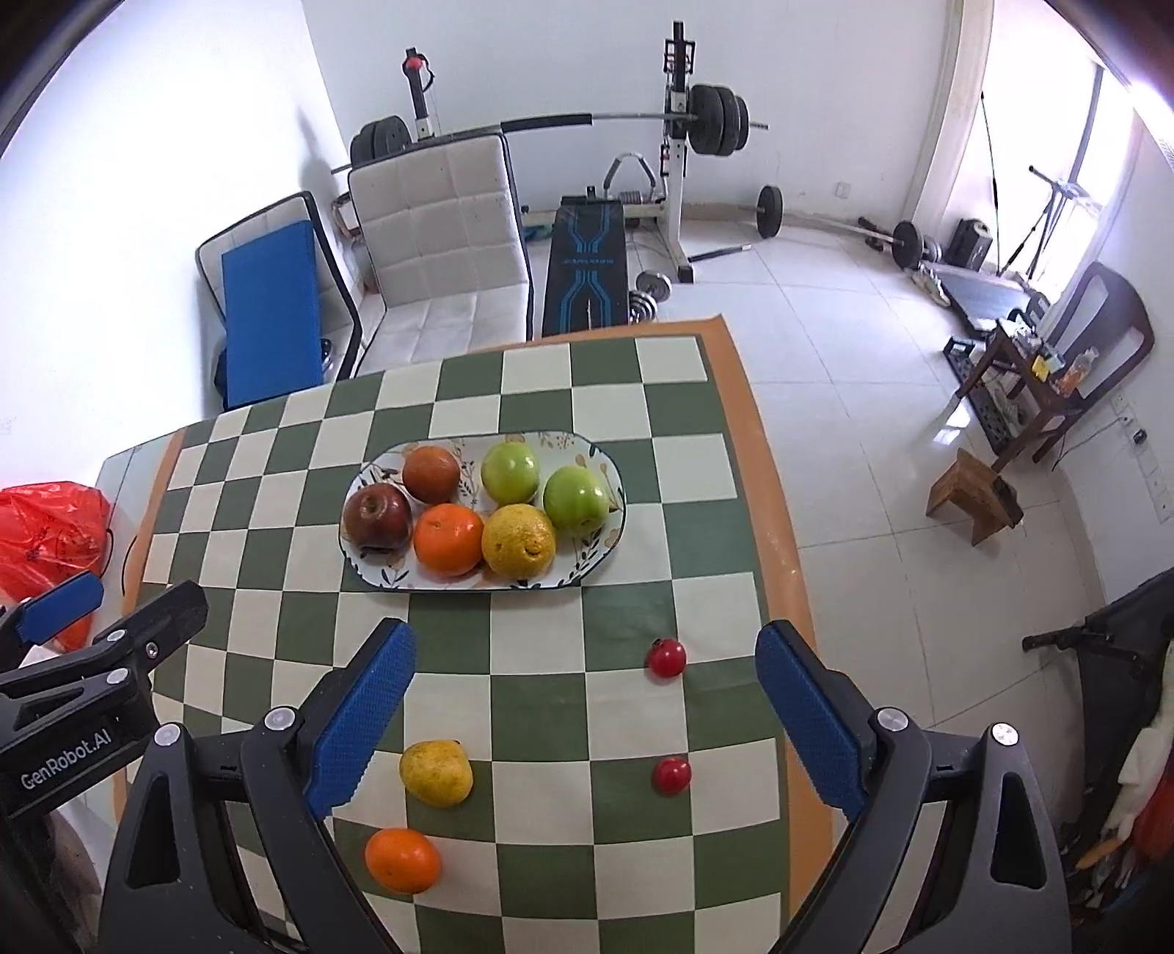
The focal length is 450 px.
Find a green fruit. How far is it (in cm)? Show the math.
Pixel: (511, 465)
Edge pixels: (480, 473), (538, 473)
Span in pixels = 538 - 480 = 58 px
Physical span ≈ 5.1 cm
Distance = focal length · physical span / span in pixels = 450 · 5.1 / 58 = 39.6 cm
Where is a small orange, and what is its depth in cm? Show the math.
Pixel: (446, 538)
Edge pixels: (445, 576), (449, 503)
Span in pixels = √((449 - 445)² + (576 - 503)²) = 73 px
Physical span ≈ 6.0 cm
Distance = focal length · physical span / span in pixels = 450 · 6.0 / 73 = 37.0 cm
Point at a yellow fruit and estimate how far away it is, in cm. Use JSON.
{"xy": [434, 770], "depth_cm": 26.9}
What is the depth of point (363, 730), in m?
0.078
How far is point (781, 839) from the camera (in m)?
0.264
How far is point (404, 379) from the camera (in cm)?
51.2
